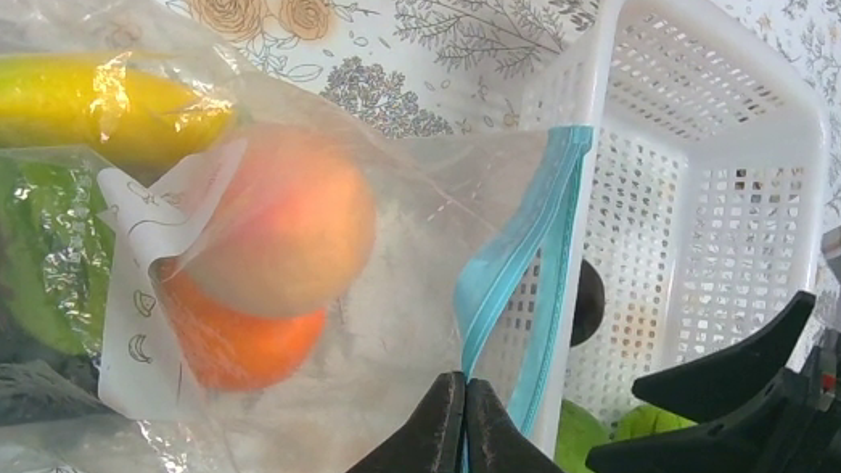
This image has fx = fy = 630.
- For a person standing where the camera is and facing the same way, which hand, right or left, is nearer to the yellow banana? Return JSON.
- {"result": "left"}
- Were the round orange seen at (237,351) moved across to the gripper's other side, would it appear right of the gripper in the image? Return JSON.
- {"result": "yes"}
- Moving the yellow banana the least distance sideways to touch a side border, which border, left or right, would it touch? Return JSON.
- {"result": "left"}
